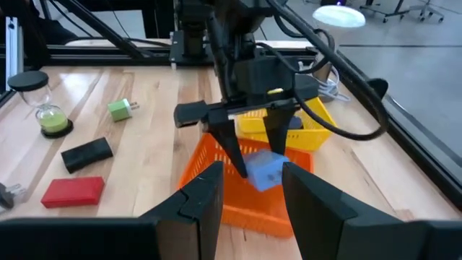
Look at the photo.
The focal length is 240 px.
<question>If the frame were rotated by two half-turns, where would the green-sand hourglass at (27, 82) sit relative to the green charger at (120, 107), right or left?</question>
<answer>left</answer>
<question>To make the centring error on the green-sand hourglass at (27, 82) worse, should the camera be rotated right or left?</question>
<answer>right</answer>
